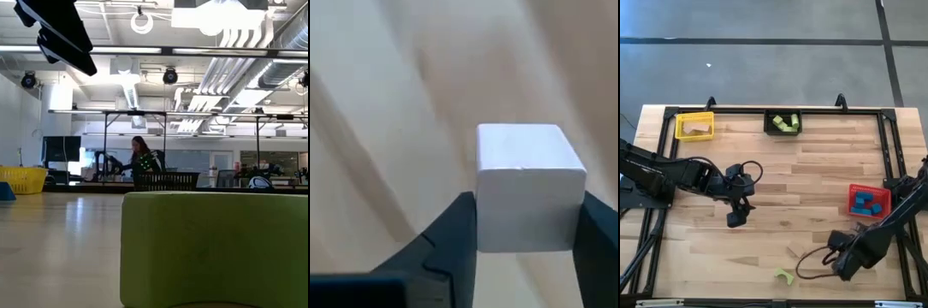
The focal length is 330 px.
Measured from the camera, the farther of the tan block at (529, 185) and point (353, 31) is point (353, 31).
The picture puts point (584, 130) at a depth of 137mm.
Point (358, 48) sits 138mm from the camera.
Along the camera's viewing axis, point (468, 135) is 143mm out.
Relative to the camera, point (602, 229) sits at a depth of 74mm.
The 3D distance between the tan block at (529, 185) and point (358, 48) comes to 94mm.
